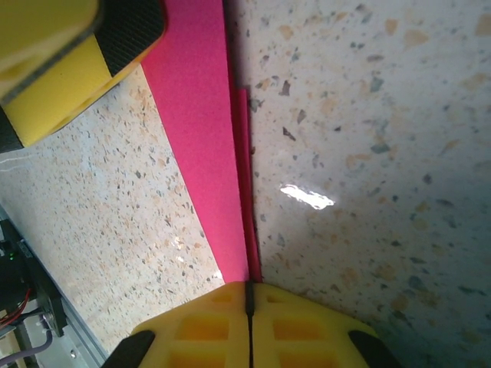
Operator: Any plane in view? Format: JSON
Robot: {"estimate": true}
